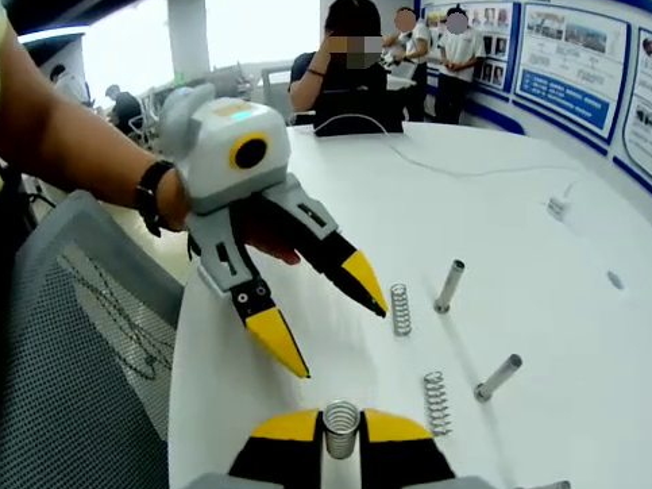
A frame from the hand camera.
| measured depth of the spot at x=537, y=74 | 170 centimetres |
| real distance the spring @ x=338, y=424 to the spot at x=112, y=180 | 31 centimetres |
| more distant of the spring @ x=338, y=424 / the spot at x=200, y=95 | the spot at x=200, y=95 |
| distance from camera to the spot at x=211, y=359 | 22 centimetres |
